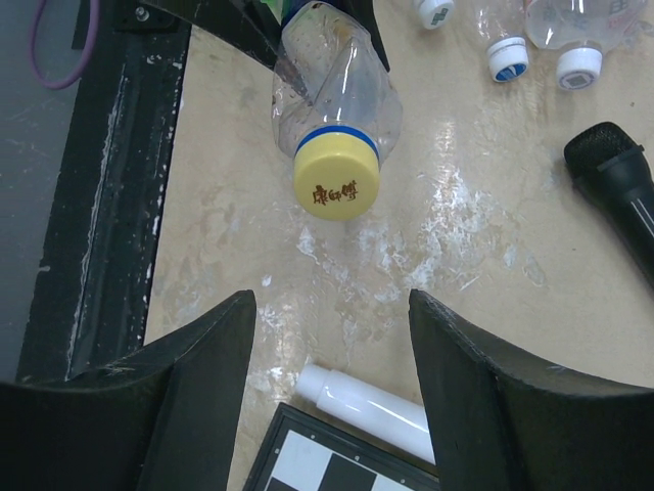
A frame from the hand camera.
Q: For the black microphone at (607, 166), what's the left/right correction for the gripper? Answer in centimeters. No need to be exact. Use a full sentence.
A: The side offset from the fingertips to the black microphone at (607, 166) works out to 20 centimeters right.
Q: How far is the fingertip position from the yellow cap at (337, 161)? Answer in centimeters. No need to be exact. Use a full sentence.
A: Measured at the fingertips, my distance to the yellow cap at (337, 161) is 5 centimeters.
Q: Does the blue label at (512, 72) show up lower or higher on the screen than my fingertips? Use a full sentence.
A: In the frame, the blue label at (512, 72) appears higher than the fingertips.
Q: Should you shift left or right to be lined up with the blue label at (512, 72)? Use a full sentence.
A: Compared with the jaws, the blue label at (512, 72) is off to the right.
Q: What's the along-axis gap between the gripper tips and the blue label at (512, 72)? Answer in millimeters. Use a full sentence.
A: Depth-wise, along the approach, the blue label at (512, 72) lies in front of the fingers by 251 millimeters.
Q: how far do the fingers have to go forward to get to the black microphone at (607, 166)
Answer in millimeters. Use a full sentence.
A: Along where the gripper points, the separation between its tips and the black microphone at (607, 166) is 149 millimeters.
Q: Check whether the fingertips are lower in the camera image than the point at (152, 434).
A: No.
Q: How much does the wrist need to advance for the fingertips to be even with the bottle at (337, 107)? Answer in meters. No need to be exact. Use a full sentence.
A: Along where the gripper points, the separation between its tips and the bottle at (337, 107) is 0.05 meters.
